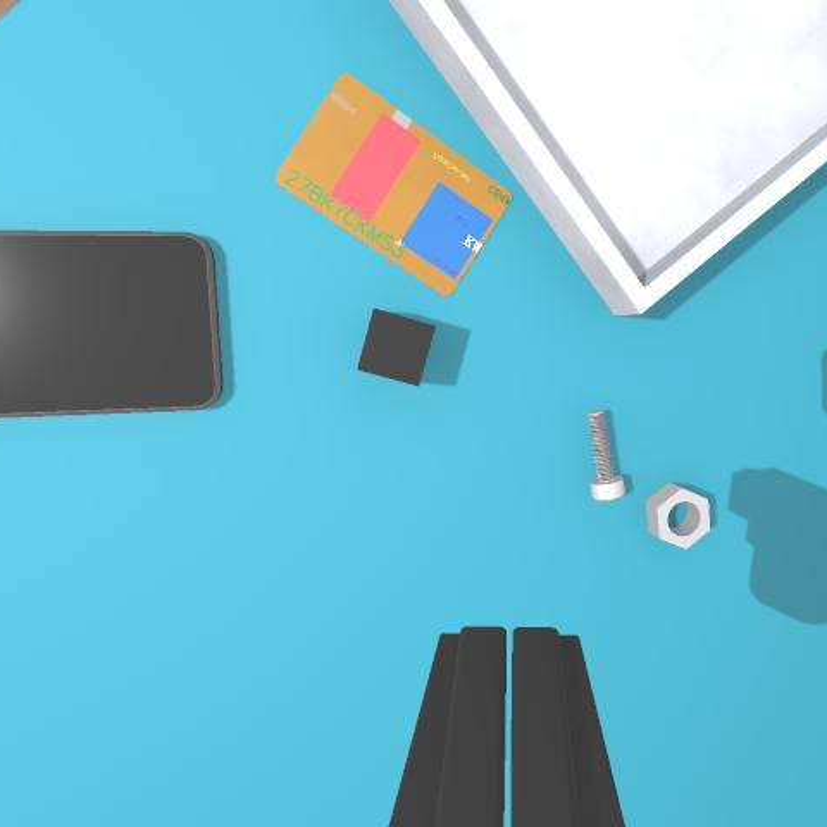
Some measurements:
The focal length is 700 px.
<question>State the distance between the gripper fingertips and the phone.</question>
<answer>Around 24.3 cm, I'd say.</answer>
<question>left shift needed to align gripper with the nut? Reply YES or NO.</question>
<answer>NO</answer>
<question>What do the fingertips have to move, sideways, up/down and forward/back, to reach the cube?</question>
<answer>Roughly 4.7 cm left, 2.0 cm up and 18.1 cm forward.</answer>
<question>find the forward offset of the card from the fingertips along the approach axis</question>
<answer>21.6 cm ahead.</answer>
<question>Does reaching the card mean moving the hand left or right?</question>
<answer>From what I can see, left.</answer>
